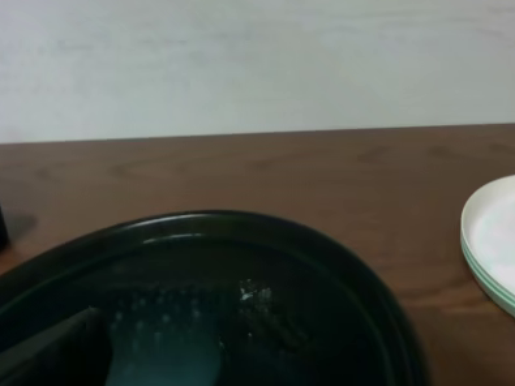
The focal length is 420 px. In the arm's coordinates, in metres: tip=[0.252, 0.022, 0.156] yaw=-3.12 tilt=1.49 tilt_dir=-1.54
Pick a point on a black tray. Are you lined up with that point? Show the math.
Black tray: pixel (288, 282)
Where the gripper would land, going straight down: below the picture
Offset right in the picture ≈ -0.037 m
Offset up in the picture ≈ 0.200 m
Picture right, in the arm's axes = (cos(yaw), sin(yaw)) = (cos(-3.12), sin(-3.12)) = (-1.000, -0.022)
Picture up, in the arm's axes = (-sin(yaw), cos(yaw)) = (0.022, -1.000)
Move = offset right * picture right + offset up * picture up = -0.037 * (-1.000, -0.022) + 0.200 * (0.022, -1.000) = (0.041, -0.199) m
New position = tip + move = (0.252, 0.022) + (0.041, -0.199) = (0.293, -0.177) m
Distance to move = sqrt(0.041^2 + (-0.199)^2) = 0.203 m
Lined up (within 0.02 m)? 0.203 >= 0.02, so no
